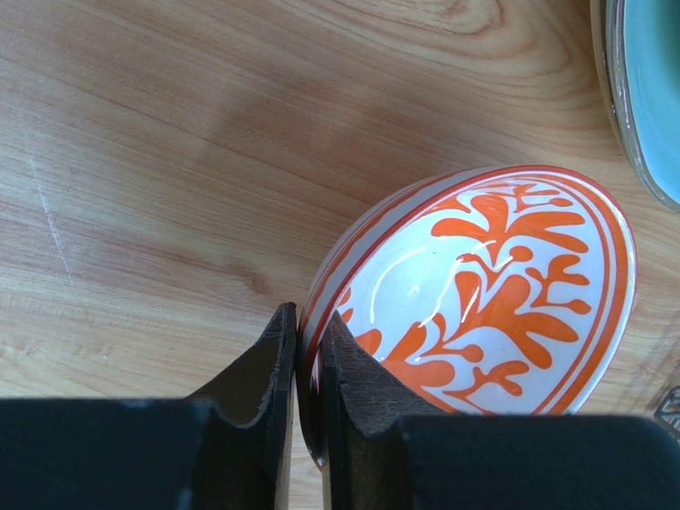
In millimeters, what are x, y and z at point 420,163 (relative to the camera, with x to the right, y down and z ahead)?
(29, -34, 172)

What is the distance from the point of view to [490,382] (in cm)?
17.3

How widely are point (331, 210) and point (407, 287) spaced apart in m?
0.04

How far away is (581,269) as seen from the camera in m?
0.16

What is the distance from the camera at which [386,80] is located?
15.3 cm

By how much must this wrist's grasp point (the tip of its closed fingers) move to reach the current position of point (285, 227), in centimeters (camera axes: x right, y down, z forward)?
(-0.9, -3.0, 1.3)

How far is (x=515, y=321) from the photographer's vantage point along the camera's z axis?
17.1 cm

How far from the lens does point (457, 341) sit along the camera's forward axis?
172mm

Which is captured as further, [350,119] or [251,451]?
[350,119]

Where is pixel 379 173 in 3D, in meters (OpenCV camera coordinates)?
(0.014, -0.029, 0.167)

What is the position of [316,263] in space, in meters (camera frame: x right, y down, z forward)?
(-0.009, 0.003, 0.174)

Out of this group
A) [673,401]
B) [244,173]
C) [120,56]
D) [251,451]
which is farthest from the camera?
[673,401]

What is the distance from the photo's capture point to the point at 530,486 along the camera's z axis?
0.03 m

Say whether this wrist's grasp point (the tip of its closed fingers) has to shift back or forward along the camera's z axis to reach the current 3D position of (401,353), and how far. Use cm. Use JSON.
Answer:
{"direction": "forward", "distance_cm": 1.9}

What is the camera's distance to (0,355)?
0.14 metres

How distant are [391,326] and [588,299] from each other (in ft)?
0.22

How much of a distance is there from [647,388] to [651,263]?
0.11 m

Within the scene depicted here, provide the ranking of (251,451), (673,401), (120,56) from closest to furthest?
(251,451) < (120,56) < (673,401)

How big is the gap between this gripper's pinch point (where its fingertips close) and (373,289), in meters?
0.02

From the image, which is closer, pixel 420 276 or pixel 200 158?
pixel 200 158

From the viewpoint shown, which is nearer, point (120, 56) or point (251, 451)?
point (251, 451)

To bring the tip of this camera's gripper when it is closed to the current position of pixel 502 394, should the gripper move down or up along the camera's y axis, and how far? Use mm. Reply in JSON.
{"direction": "down", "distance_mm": 31}

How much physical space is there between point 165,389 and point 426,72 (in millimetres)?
149

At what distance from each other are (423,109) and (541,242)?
0.06 metres

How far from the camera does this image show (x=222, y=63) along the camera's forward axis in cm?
13.2

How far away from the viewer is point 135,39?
121 mm
